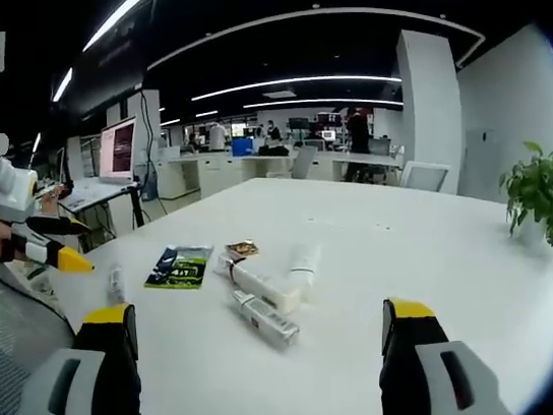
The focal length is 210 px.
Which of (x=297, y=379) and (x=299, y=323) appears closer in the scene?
(x=297, y=379)

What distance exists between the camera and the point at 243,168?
2.838 metres

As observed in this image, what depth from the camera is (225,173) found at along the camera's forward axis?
2.919 meters

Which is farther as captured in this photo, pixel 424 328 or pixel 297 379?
pixel 297 379

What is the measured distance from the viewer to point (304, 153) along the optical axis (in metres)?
2.311

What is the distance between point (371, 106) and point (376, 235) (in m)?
6.182

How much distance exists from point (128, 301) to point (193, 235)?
0.919 feet

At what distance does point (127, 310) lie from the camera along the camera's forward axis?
8.0 centimetres

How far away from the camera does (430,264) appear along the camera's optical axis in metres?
0.360

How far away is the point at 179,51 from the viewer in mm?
2602

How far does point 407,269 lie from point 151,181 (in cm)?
423.9

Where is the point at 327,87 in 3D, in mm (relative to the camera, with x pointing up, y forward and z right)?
(3342, 5266, 1499)

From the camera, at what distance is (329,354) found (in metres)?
0.211

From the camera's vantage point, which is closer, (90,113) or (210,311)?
(210,311)

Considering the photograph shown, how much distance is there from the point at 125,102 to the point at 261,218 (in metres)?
0.737

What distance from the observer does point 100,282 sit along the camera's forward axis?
1.034ft

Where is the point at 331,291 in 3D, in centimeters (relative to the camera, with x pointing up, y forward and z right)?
(-13.7, 32.9, 9.3)
